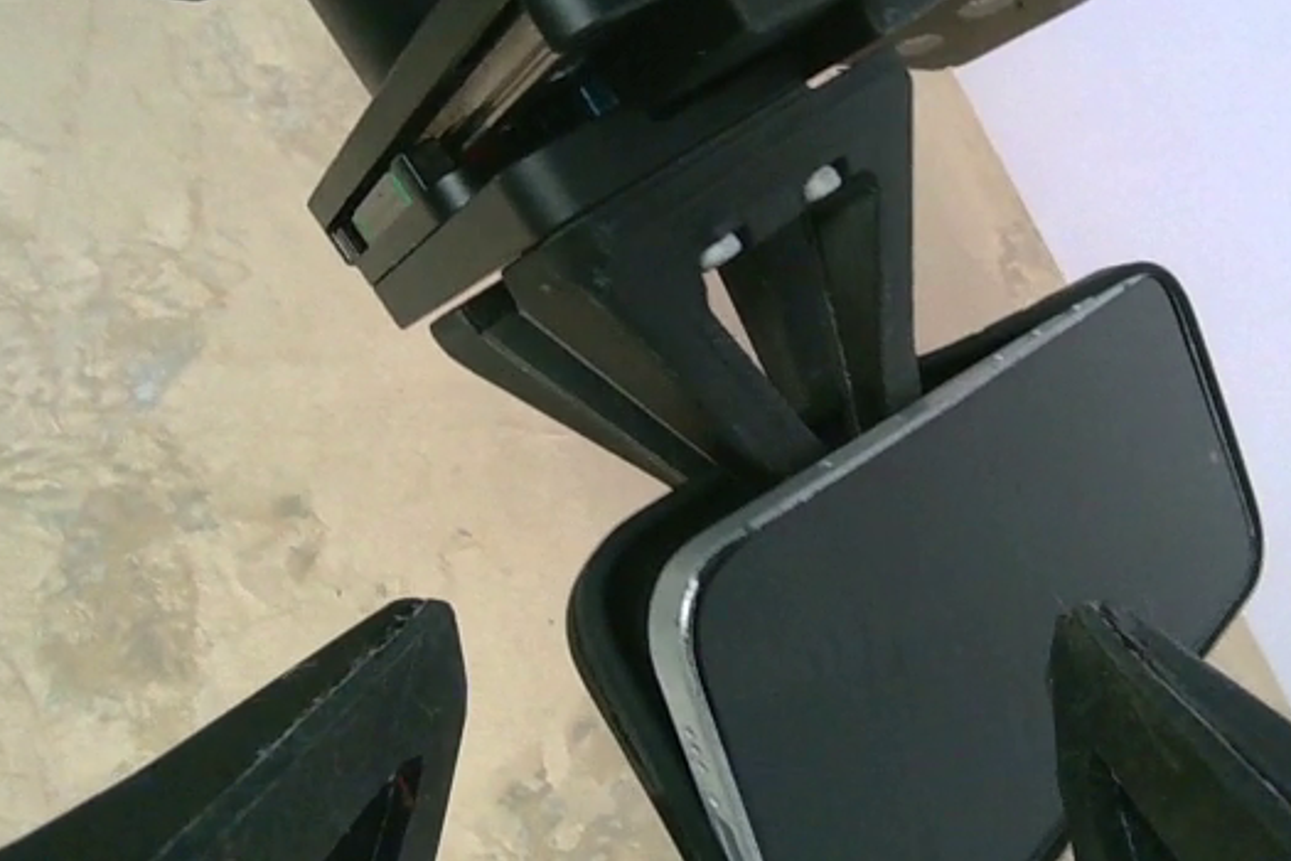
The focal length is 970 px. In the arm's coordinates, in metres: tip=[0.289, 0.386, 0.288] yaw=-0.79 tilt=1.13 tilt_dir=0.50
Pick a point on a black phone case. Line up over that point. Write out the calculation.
Black phone case: pixel (606, 658)
Going straight down, the gripper lands at: (673, 692)
Error right in the picture ≈ -0.003 m
Error up in the picture ≈ 0.007 m
Picture right, in the arm's axes = (cos(yaw), sin(yaw)) = (cos(-0.79), sin(-0.79)) = (0.704, -0.710)
Picture up, in the arm's axes = (-sin(yaw), cos(yaw)) = (0.710, 0.704)
Move = error right × picture right + error up × picture up = -0.003 × (0.704, -0.710) + 0.007 × (0.710, 0.704) = (0.003, 0.007) m
Goal = tip + move = (0.289, 0.386) + (0.003, 0.007) = (0.292, 0.393) m
Length of the move = √(0.003² + 0.007²) = 0.008 m
Lined up to begin with (within 0.02 m)? 0.008 < 0.02, so yes
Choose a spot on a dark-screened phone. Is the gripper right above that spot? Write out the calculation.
Dark-screened phone: pixel (970, 571)
Going straight down, the gripper lands at: (673, 692)
Error right in the picture ≈ 0.049 m
Error up in the picture ≈ 0.024 m
Picture right, in the arm's axes = (cos(yaw), sin(yaw)) = (cos(-0.79), sin(-0.79)) = (0.704, -0.710)
Picture up, in the arm's axes = (-sin(yaw), cos(yaw)) = (0.710, 0.704)
Move = error right × picture right + error up × picture up = 0.049 × (0.704, -0.710) + 0.024 × (0.710, 0.704) = (0.052, -0.018) m
Goal = tip + move = (0.289, 0.386) + (0.052, -0.018) = (0.341, 0.368) m
Length of the move = √(0.052² + (-0.018)²) = 0.055 m
Lined up (within 0.02 m)? 0.055 ≥ 0.02, so no
